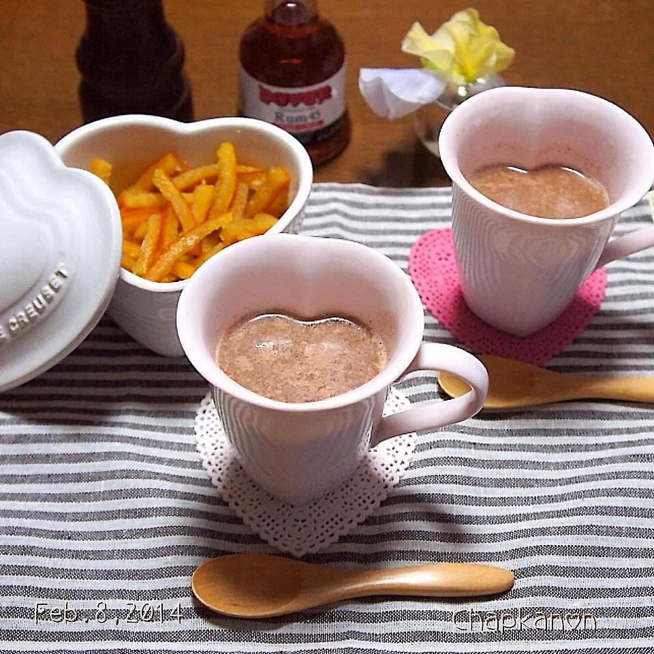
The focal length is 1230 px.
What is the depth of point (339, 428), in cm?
47.1
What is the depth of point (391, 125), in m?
0.691
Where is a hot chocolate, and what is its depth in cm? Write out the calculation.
Position in the image: (300, 357)
Edges: (216, 354), (386, 358)
Size in pixels = √((386 - 216)² + (358 - 354)²) = 170 px
True size ≈ 7.0 cm
Depth = focal length · true size / size in pixels = 1230 · 7.0 / 170 = 50.6 cm
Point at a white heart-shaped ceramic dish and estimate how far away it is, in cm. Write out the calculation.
Position in the image: (195, 150)
Edges: (112, 315), (222, 119)
Size in pixels = √((222 - 112)² + (315 - 119)²) = 225 px
True size ≈ 10.7 cm
Depth = focal length · true size / size in pixels = 1230 · 10.7 / 225 = 58.5 cm
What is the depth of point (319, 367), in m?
0.500
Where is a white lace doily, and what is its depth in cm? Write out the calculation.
Position in the image: (318, 512)
Edges: (212, 481), (396, 484)
Size in pixels = √((396 - 212)² + (484 - 481)²) = 184 px
True size ≈ 7.9 cm
Depth = focal length · true size / size in pixels = 1230 · 7.9 / 184 = 52.8 cm
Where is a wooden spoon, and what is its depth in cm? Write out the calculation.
Position in the image: (328, 584)
Edges: (191, 584), (513, 578)
Size in pixels = √((513 - 191)² + (584 - 578)²) = 322 px
True size ≈ 13.0 cm
Depth = focal length · true size / size in pixels = 1230 · 13.0 / 322 = 49.7 cm
